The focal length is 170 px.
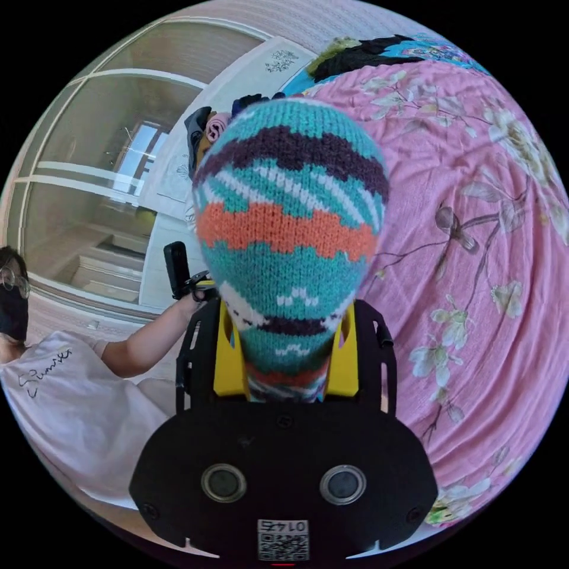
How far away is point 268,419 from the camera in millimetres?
44

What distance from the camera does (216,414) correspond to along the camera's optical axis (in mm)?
45

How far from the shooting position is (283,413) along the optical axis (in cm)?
4.6

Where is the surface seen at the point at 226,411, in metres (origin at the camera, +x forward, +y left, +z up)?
(0.046, 0.019, -0.042)

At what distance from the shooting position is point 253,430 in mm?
41

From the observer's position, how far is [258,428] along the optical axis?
0.042 m

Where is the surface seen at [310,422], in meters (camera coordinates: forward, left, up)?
(0.043, -0.009, -0.043)

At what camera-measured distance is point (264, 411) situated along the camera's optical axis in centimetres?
4.7

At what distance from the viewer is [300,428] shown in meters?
0.042

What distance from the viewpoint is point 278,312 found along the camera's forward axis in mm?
66

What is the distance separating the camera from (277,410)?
0.155ft
